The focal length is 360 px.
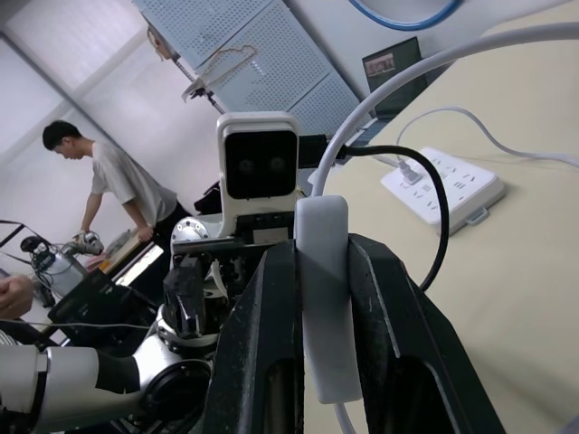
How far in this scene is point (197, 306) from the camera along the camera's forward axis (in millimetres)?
179

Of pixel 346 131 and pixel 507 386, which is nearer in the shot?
pixel 346 131

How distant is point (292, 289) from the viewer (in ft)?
0.236

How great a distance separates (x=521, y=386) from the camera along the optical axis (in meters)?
0.241

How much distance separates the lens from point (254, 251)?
0.704 feet

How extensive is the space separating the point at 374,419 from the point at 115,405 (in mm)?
310

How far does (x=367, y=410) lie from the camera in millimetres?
72

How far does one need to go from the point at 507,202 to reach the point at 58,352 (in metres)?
0.453

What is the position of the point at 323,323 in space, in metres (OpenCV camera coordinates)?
(0.010, 0.028, 0.095)

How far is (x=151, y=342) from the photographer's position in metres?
0.336

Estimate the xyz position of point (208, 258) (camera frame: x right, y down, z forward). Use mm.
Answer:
(-46, 25, 214)

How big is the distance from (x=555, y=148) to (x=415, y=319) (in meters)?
0.430

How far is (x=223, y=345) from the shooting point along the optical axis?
65 mm

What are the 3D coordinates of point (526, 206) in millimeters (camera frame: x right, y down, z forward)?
(242, -10, 355)

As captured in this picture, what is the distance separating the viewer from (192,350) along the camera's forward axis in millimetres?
316

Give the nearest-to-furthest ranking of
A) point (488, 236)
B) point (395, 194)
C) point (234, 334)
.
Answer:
point (234, 334) < point (488, 236) < point (395, 194)

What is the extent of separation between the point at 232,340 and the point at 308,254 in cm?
3.4

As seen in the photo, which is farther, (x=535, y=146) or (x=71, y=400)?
(x=535, y=146)

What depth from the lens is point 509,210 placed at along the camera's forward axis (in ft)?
1.202

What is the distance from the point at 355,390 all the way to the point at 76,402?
0.933 feet

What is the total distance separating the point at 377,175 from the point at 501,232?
286mm

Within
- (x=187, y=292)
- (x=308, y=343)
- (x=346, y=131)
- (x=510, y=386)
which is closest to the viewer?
(x=308, y=343)

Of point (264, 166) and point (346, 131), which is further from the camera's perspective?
point (264, 166)
